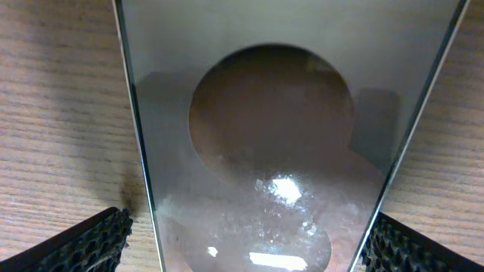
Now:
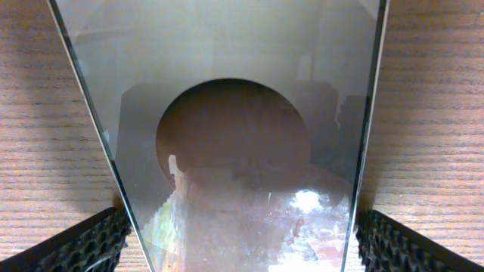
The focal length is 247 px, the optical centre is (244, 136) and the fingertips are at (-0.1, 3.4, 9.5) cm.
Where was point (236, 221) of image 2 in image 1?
[258, 201]
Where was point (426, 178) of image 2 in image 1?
[453, 181]
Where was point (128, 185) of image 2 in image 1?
[152, 156]
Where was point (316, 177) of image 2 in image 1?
[350, 163]
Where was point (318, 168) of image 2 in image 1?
[355, 153]
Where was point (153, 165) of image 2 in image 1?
[183, 134]
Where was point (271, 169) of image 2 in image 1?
[305, 149]
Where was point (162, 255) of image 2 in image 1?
[173, 228]
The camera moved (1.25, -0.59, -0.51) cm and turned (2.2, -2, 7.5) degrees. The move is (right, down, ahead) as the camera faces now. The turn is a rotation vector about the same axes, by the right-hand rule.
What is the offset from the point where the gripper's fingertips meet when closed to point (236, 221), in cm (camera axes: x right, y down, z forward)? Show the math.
Match in image 1: (258, 201)
Lens distortion: small
With the camera's turn undone = (258, 201) rotated by (-2.2, 2, -7.5) degrees = (276, 208)
Parallax in x = 276 - 236 = 40 px
Pixels from centre = 276 - 244 = 32 px
Depth = (focal length · move right - pixels from centre · move ahead) / parallax = (247 · 1.25 - 32 · (-0.51)) / 40 = (308.75 - (-16.32)) / 40 = 325.07 / 40 = 8.1 cm
Right of the camera = (x - centre x) · depth / focal length = (236 - 244) · 8.1 / 247 = -0.3 cm
Down from the camera = (y - centre y) · depth / focal length = (221 - 136) · 8.1 / 247 = 2.8 cm
From the fingertips = (right, down, depth) - fingertips = (-0.3, 2.8, 8.1) - (-0.1, 3.4, 9.5) = (-0.2, -0.6, -1.4) cm
Between the fingers? maybe
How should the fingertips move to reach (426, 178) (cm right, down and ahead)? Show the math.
Match in image 1: (453, 181)
Lens distortion: small
With the camera's turn undone = (453, 181) rotated by (-2.2, 2, -7.5) degrees = (474, 163)
Parallax in x = 474 - 426 = 48 px
Pixels from centre = 474 - 244 = 230 px
Depth = (focal length · move right - pixels from centre · move ahead) / parallax = (247 · 1.25 - 230 · (-0.51)) / 48 = (308.75 - (-117.3)) / 48 = 426.05 / 48 = 8.9 cm
Right of the camera ≈ 6.7 cm
Down from the camera ≈ 1.5 cm
From the fingertips = (right, down, depth) - fingertips = (6.7, 1.5, 8.9) - (-0.1, 3.4, 9.5) = (6.8, -1.9, -0.6) cm
Between the fingers? no
